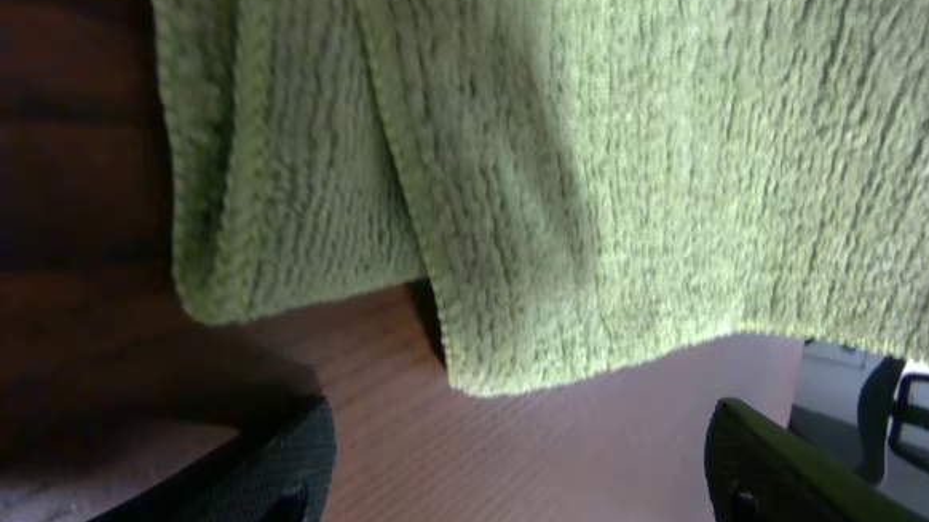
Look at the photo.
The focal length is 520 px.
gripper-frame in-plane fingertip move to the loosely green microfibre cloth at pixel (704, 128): 0.047 metres to the right; 0.041 metres up
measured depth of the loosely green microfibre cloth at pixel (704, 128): 0.127 metres
